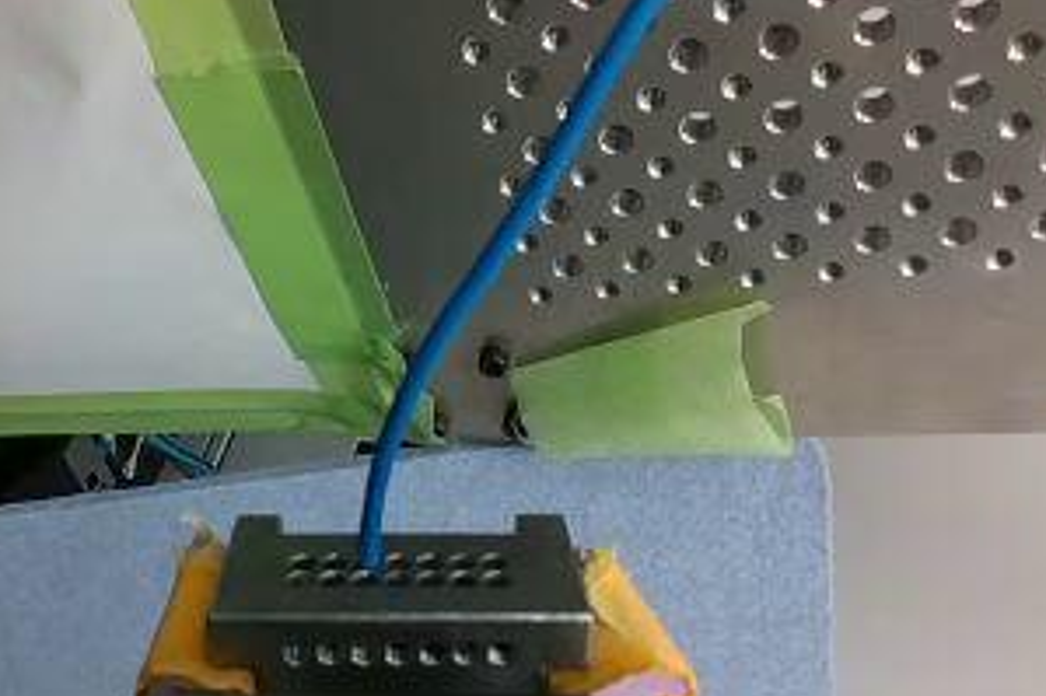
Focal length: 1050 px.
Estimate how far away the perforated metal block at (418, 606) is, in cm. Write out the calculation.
Actual size ≈ 3.9 cm
Endpoints: (215, 606), (585, 606)
Size in pixels = 585 − 215 = 370 px
Distance from the camera = focal length × actual size / size in pixels = 1050 × 3.9 / 370 = 11.1 cm
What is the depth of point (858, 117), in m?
0.254
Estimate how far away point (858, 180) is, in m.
0.268
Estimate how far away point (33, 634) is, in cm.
47.2
